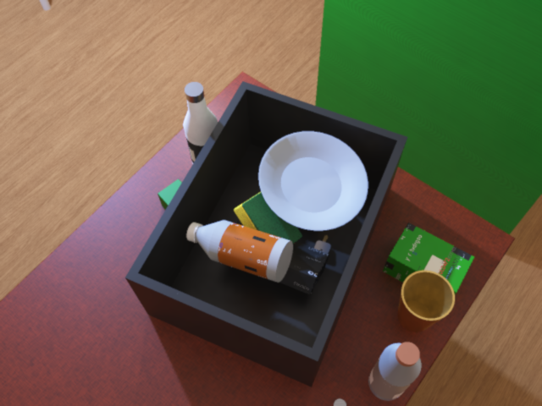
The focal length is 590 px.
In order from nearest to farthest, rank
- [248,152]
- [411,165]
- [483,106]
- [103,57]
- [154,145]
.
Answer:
[248,152], [483,106], [411,165], [154,145], [103,57]

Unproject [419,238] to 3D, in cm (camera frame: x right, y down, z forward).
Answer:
(25.0, 6.1, 98.6)

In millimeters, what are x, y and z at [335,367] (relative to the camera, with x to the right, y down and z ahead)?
(105, 267, 951)

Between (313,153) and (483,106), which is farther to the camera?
(483,106)

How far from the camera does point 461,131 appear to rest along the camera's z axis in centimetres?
143.3

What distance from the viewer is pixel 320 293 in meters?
1.009

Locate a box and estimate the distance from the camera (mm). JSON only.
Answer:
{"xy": [427, 257], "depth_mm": 969}

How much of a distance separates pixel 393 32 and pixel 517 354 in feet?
2.965

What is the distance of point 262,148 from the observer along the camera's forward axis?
1.156 meters

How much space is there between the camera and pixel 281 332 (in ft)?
3.205

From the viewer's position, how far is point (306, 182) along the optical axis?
973mm

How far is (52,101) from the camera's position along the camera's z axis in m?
1.984

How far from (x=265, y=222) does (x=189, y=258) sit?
19.0cm

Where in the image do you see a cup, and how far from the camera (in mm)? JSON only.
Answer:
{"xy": [424, 300], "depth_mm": 987}

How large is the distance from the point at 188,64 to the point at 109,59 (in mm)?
282

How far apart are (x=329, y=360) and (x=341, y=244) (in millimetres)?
210

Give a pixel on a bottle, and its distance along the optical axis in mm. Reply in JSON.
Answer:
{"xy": [244, 248], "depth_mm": 871}

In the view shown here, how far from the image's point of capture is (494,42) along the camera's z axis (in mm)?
1180

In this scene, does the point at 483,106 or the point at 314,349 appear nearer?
the point at 314,349

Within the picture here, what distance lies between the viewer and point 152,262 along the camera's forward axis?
893mm
